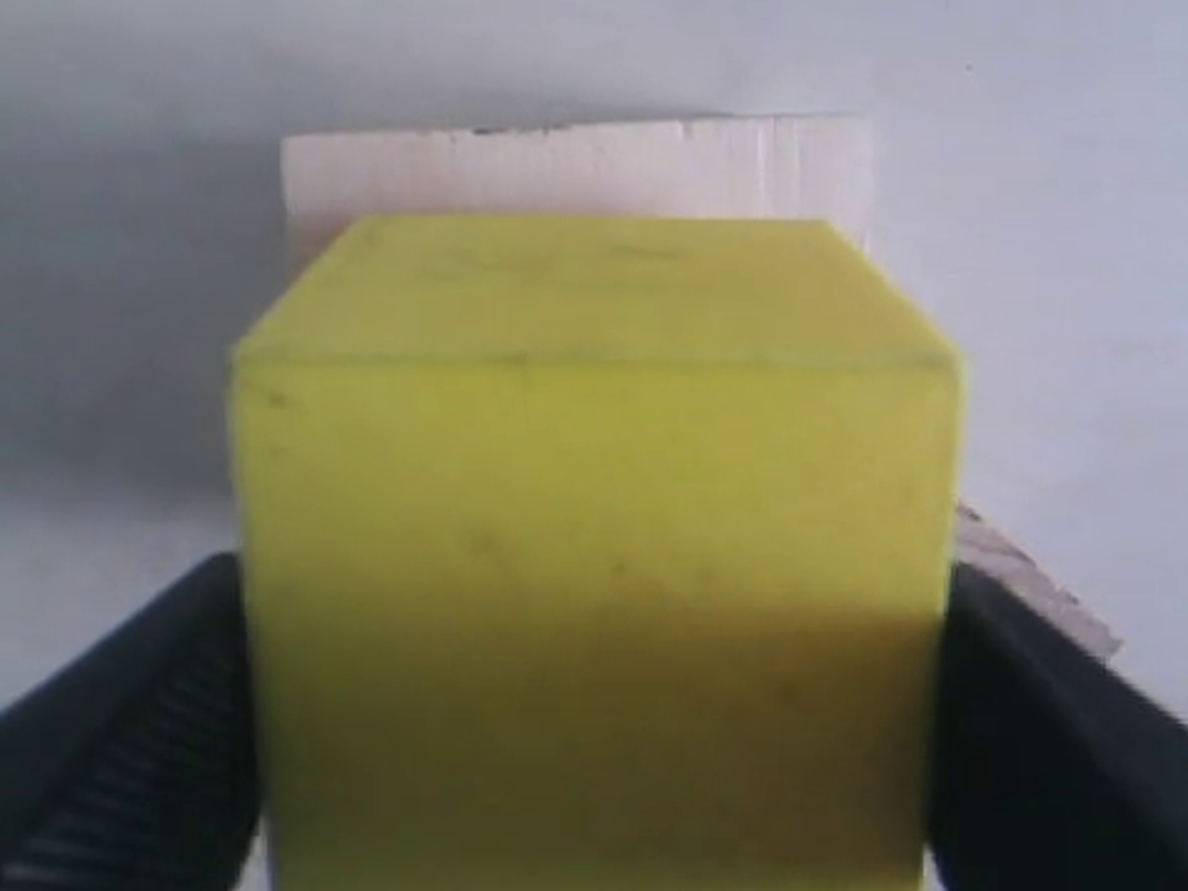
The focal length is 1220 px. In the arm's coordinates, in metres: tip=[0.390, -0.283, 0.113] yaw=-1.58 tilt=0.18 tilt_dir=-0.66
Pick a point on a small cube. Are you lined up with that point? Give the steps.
Small cube: pixel (595, 487)
Spot straight below the gripper: (611, 649)
Error right in the image ≈ -0.004 m
Error up in the image ≈ 0.024 m
Image right, in the arm's axes = (cos(yaw), sin(yaw)) = (cos(-1.58), sin(-1.58)) = (-0.009, -1.000)
Image up, in the arm's axes = (-sin(yaw), cos(yaw)) = (1.000, -0.009)
Move = error right × image right + error up × image up = -0.004 × (-0.009, -1.000) + 0.024 × (1.000, -0.009) = (0.024, 0.004) m
Goal = tip + move = (0.390, -0.283) + (0.024, 0.004) = (0.414, -0.279) m
Length of the move = √(0.024² + 0.004²) = 0.024 m
Lined up (within 0.02 m)? 0.024 ≥ 0.02, so no
